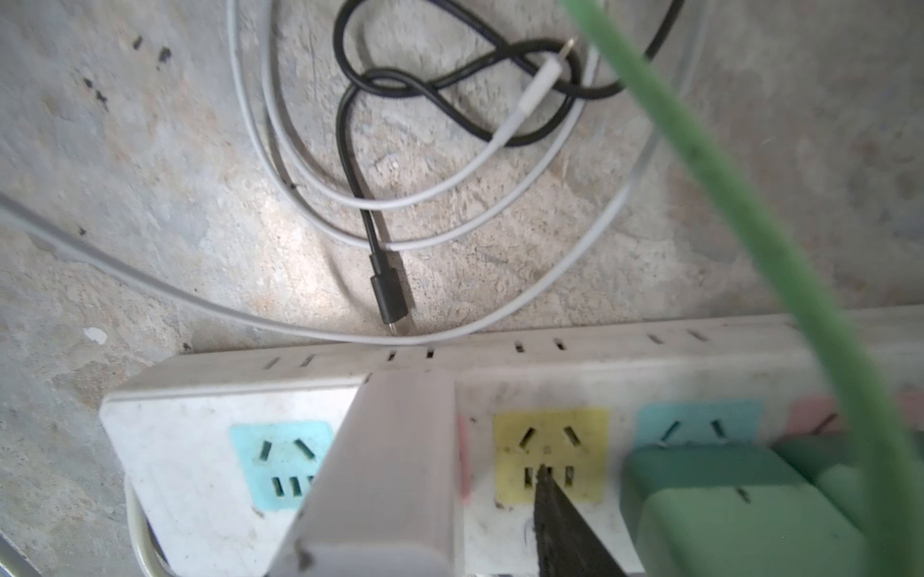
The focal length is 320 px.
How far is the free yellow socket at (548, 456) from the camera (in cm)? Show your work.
Actual size ≈ 3.4 cm
Edge pixels: (494, 458), (605, 454)
Size in the image = √((605 − 494)² + (458 − 454)²) = 111 px
Depth = focal length × actual size / size in the image = 320 × 3.4 / 111 = 9.8 cm
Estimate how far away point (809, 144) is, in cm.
9.8
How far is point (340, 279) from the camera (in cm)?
11.9
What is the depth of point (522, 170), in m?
0.104
